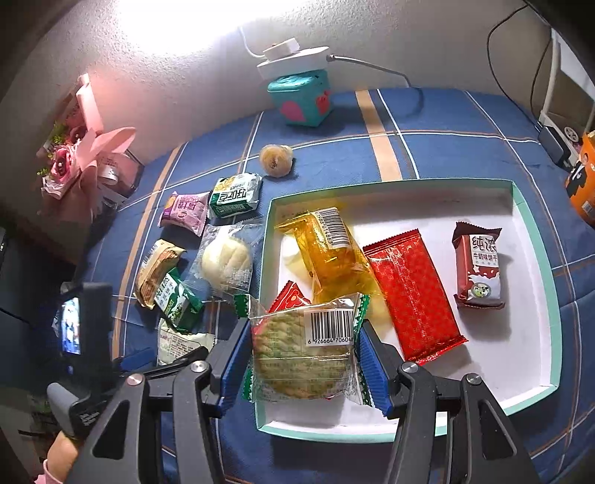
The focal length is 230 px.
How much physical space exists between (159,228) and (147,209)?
96 millimetres

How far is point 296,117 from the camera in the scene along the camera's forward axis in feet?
1.04

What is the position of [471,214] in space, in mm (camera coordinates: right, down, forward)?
(186, -51, 194)

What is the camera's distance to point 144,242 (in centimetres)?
34.6

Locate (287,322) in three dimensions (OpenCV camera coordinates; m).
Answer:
(-0.006, 0.030, 0.110)

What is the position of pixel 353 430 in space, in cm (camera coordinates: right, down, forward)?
(4.6, 14.4, 15.3)

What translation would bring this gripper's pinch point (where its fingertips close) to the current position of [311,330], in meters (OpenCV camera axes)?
(0.005, -0.003, -0.021)

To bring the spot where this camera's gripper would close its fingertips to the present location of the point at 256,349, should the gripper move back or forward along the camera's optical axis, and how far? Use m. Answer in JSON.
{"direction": "back", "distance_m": 0.020}

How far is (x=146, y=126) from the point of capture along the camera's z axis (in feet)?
1.28

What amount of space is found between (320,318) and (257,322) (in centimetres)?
3.1

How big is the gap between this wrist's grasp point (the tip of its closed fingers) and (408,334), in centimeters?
9.9

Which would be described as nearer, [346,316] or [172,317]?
[346,316]

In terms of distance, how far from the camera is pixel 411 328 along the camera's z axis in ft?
0.55

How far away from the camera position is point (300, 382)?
0.10 m

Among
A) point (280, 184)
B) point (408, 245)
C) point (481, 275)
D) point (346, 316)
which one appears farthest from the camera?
point (280, 184)

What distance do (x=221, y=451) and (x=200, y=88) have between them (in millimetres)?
587

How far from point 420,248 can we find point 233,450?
10.96 inches

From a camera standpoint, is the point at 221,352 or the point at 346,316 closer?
the point at 221,352

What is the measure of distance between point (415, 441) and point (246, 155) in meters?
0.39

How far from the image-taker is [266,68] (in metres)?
0.26

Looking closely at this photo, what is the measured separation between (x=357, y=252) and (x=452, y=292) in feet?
0.33

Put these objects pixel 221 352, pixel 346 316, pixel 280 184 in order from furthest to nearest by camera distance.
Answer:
pixel 280 184 > pixel 346 316 > pixel 221 352

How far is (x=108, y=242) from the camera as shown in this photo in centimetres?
41.0

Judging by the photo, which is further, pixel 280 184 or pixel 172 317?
pixel 280 184

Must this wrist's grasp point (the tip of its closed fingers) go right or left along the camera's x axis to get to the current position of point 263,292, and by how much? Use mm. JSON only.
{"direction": "left", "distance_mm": 35}

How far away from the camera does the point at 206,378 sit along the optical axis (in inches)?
2.74

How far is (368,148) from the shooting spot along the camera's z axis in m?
0.27
